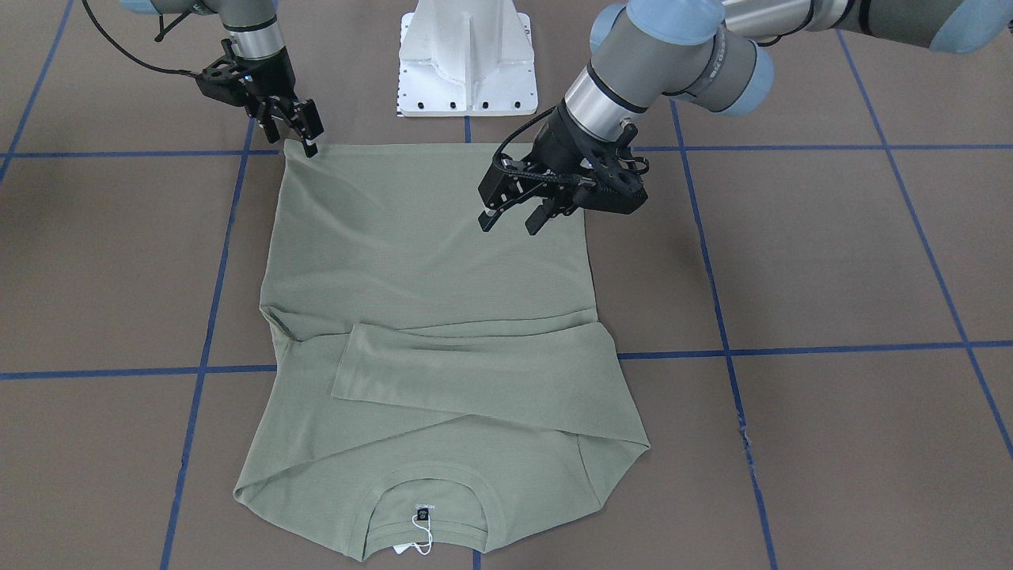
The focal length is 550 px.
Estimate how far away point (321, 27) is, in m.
1.117
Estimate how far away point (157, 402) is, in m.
0.785
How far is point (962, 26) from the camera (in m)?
0.648
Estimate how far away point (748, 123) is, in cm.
106.1
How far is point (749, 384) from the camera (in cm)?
84.1
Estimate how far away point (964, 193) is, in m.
1.014
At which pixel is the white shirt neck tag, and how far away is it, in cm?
(423, 549), 72.3 cm
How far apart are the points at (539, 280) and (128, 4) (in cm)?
68.6
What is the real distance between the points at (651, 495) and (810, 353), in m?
0.347
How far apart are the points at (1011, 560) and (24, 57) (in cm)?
182.2
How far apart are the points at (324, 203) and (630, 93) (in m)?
0.601
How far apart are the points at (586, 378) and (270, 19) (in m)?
0.689
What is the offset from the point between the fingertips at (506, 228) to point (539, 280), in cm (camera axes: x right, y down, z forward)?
5.3, 6.3, 19.7
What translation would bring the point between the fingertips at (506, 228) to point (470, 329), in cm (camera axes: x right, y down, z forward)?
-5.6, 13.9, 15.5
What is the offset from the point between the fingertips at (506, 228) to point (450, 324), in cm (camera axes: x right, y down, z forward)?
-8.7, 13.2, 16.0
